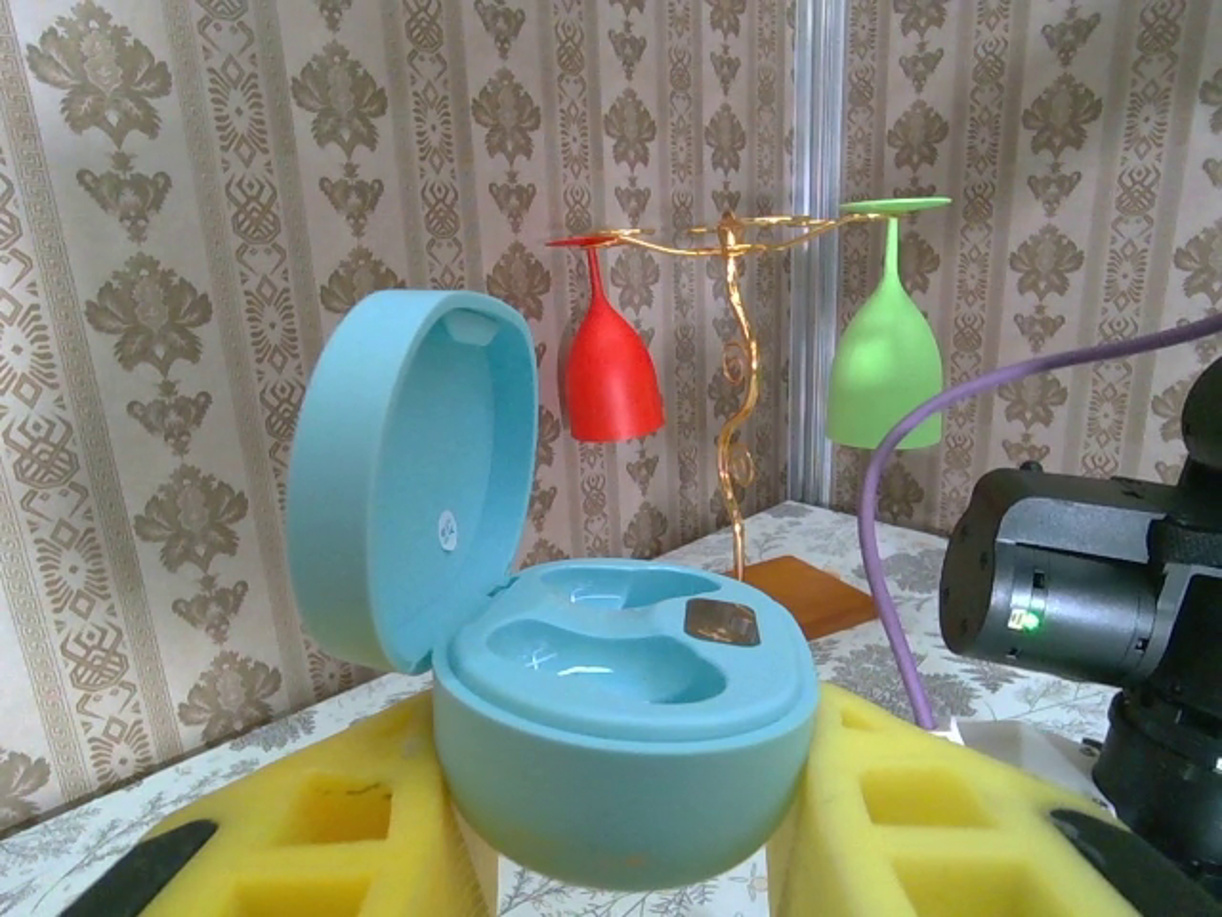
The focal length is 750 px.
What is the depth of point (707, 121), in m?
0.773
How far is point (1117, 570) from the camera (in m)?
0.250
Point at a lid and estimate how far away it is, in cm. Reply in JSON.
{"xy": [413, 444], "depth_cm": 8.8}
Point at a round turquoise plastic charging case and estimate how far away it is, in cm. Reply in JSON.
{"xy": [621, 749], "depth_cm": 6.5}
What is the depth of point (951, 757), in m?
0.075
